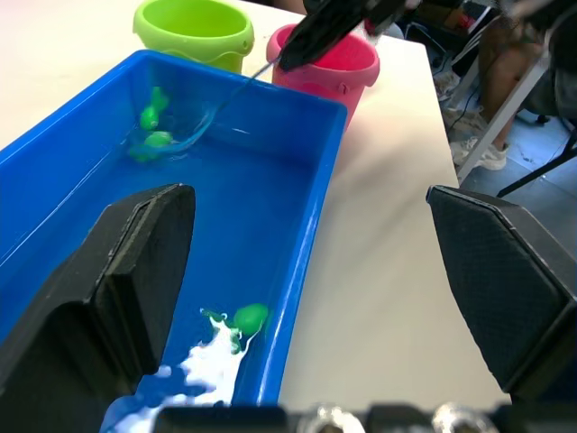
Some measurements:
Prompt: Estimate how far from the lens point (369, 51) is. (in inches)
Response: 13.2

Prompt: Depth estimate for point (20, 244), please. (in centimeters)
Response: 22.3

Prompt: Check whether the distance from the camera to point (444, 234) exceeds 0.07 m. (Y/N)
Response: Y

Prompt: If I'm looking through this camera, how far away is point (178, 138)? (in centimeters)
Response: 32.4

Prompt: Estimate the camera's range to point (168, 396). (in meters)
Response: 0.184

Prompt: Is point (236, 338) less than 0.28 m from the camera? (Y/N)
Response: Y

